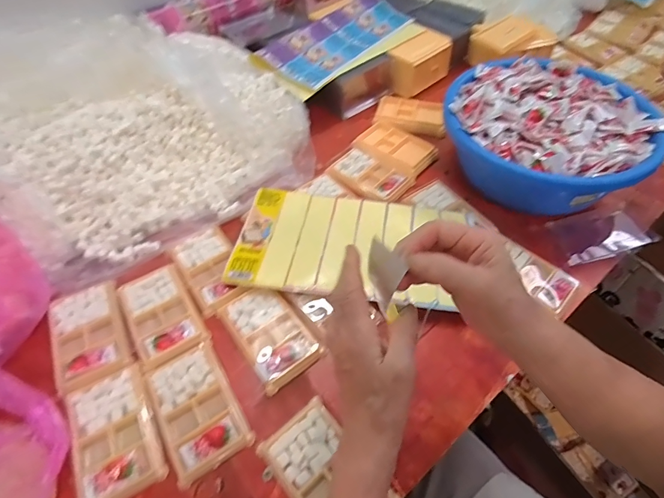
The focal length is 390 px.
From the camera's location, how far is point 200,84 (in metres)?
0.666

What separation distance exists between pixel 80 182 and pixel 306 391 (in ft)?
1.530

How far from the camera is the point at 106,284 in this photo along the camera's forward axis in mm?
567

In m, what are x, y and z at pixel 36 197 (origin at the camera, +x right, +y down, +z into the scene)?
(-0.426, -0.076, 0.612)

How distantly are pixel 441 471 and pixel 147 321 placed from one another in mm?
446

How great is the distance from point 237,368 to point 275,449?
0.112 m

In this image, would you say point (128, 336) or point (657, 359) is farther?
point (657, 359)

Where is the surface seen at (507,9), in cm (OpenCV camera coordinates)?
(42.1, -57.1, 88.3)

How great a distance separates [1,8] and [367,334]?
0.887 metres

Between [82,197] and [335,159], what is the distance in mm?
395

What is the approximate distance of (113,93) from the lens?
73.4cm

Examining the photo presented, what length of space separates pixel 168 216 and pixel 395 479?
0.485 m

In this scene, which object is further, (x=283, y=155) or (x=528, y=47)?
(x=528, y=47)

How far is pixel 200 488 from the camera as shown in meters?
0.409

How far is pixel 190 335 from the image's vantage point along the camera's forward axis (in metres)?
0.508

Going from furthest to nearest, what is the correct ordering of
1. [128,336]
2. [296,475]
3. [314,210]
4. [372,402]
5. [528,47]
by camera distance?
1. [528,47]
2. [314,210]
3. [128,336]
4. [296,475]
5. [372,402]

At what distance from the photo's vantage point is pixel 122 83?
0.736 m

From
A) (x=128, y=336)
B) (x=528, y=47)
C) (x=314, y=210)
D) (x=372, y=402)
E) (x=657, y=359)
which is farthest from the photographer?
(x=528, y=47)

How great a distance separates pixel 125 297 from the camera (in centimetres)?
55.0

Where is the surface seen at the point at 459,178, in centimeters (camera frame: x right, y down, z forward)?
(21.9, -12.0, 63.8)

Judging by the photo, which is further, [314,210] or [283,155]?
[283,155]

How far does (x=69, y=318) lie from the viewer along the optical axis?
0.536 m

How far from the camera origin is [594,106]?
546mm
